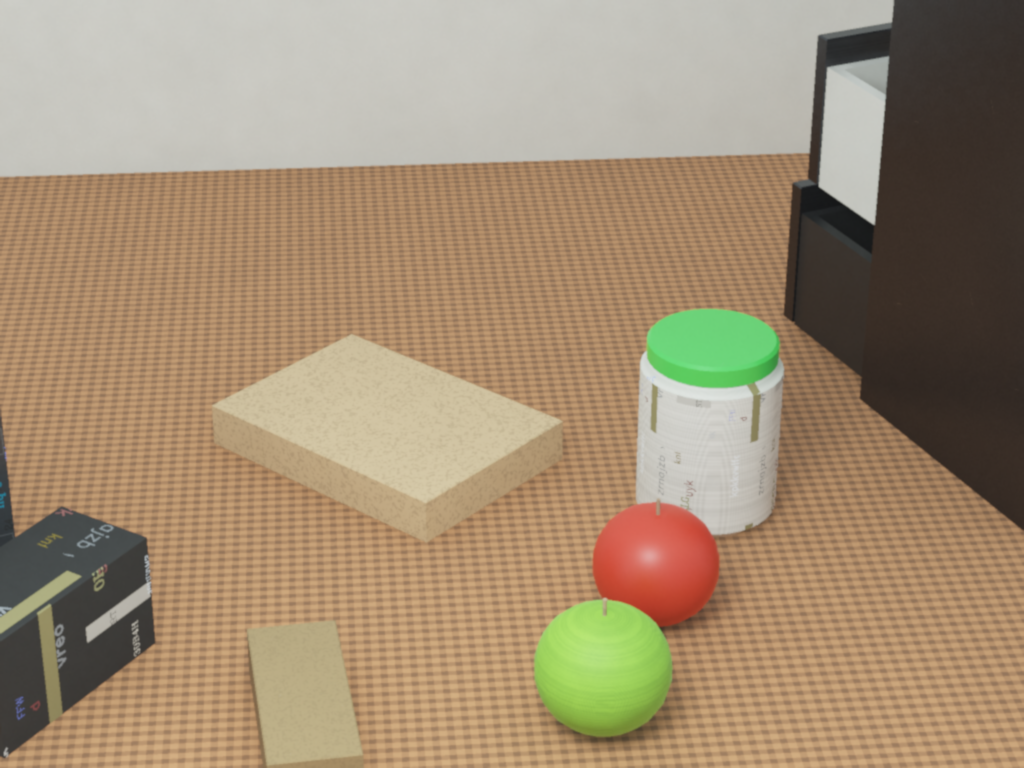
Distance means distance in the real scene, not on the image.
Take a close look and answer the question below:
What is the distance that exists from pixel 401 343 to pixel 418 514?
0.267 m

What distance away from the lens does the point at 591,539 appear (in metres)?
1.491

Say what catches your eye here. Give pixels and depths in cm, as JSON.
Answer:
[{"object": "box", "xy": [302, 697], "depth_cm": 129.1}]

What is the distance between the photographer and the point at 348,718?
4.183 feet

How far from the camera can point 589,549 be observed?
4.857ft

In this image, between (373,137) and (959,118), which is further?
(373,137)

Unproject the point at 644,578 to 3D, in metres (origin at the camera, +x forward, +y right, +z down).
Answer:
(1.367, 0.076, 0.112)

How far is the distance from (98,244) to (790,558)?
672 mm

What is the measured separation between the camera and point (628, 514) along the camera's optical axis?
1.391 metres

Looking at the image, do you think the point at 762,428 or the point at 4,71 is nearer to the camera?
the point at 762,428

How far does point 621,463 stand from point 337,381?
0.201 metres

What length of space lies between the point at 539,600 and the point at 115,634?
255 millimetres

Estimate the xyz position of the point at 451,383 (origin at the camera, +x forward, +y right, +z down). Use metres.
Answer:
(1.606, -0.041, 0.000)

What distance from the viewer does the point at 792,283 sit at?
1.724 meters

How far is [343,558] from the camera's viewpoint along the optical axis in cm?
147.0

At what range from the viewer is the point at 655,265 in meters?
1.838

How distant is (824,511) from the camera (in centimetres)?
152.1

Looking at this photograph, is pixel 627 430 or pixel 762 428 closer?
pixel 762 428
